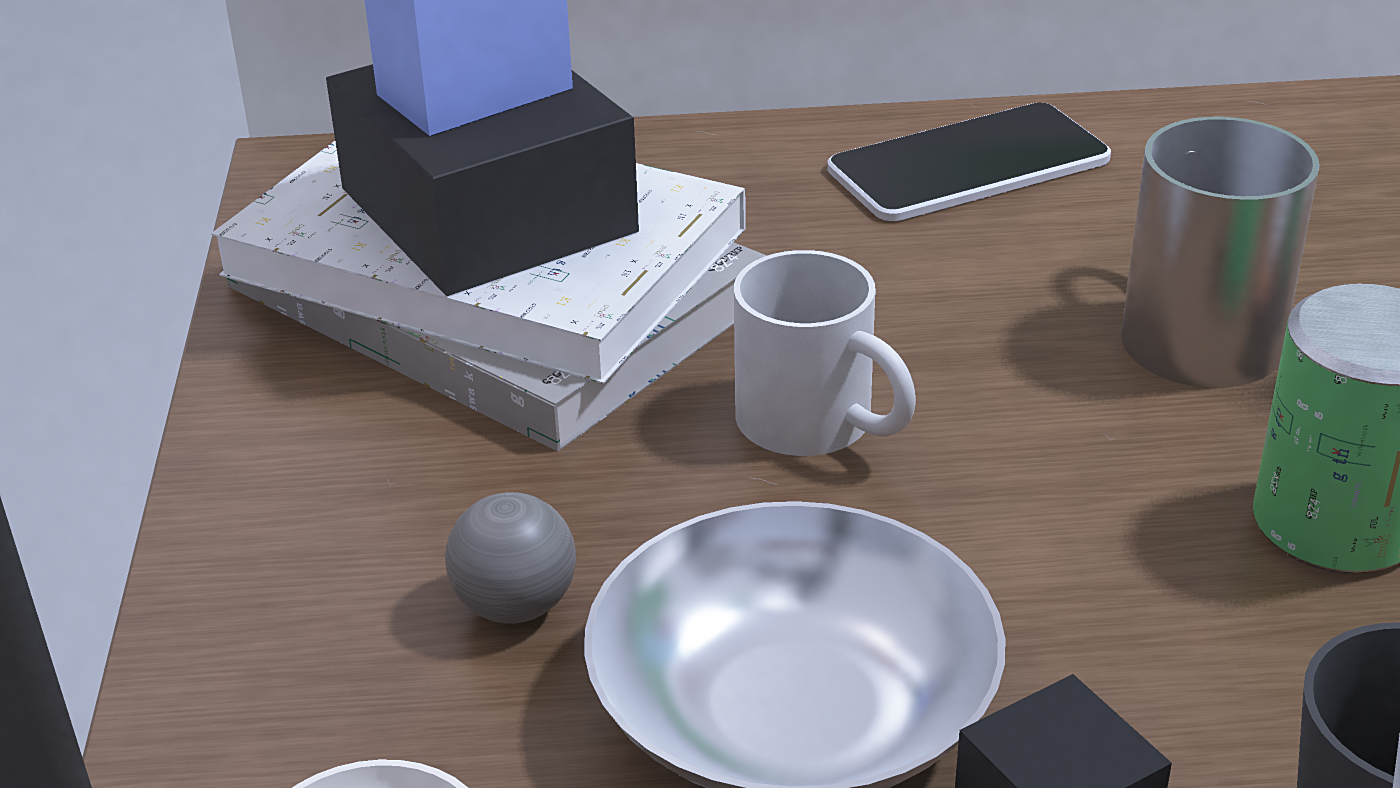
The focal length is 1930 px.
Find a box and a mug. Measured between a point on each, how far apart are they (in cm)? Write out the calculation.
Box: pixel (489, 180), depth ≈ 93.1 cm
Mug: pixel (1217, 249), depth ≈ 92.4 cm
Gap across the image ≈ 35.1 cm
Depth gap = 93.1 - 92.4 = 0.7 cm
Total distance = sqrt(gap across the image^2 + depth gap^2) = sqrt(35.1^2 + 0.7^2) = 35.1 cm
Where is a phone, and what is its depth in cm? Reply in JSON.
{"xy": [967, 161], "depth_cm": 114.5}
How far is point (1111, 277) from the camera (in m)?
1.05
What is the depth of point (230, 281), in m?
1.06
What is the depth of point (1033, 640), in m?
0.82
